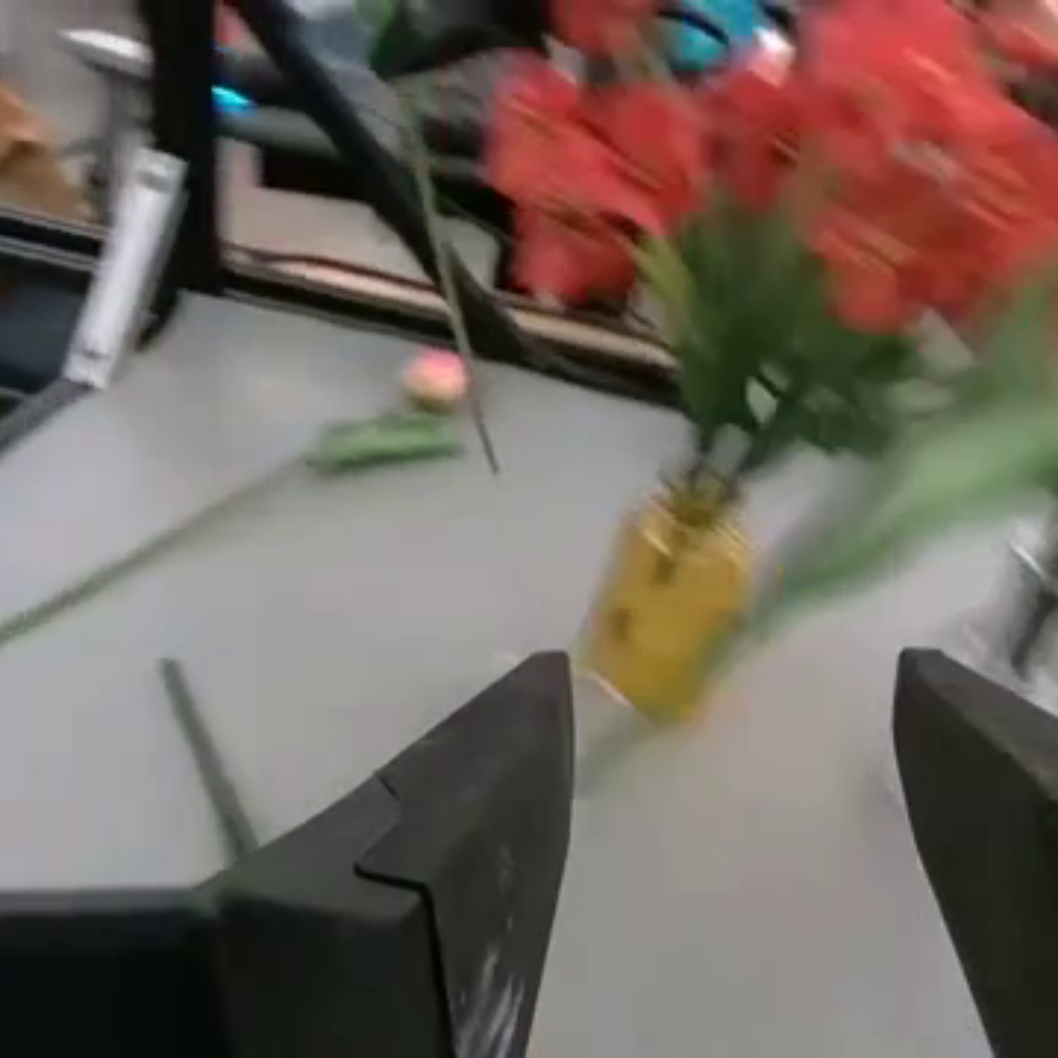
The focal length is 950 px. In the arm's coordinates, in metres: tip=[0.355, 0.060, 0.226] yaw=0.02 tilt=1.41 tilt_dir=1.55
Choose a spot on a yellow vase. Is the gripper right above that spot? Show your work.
Yellow vase: pixel (671, 601)
Going straight down, the gripper lands: below the image
Offset right in the image ≈ 0.034 m
Offset up in the image ≈ 0.250 m
Image right, in the arm's axes = (cos(yaw), sin(yaw)) = (cos(0.02), sin(0.02)) = (1.000, 0.020)
Image up, in the arm's axes = (-sin(yaw), cos(yaw)) = (-0.020, 1.000)
Move = offset right × image right + offset up × image up = 0.034 × (1.000, 0.020) + 0.250 × (-0.020, 1.000) = (0.029, 0.251) m
Target = tip + move = (0.355, 0.060) + (0.029, 0.251) = (0.384, 0.311) m
Length of the move = √(0.029² + 0.251²) = 0.253 m
Lined up (within 0.02 m)? 0.253 ≥ 0.02, so no
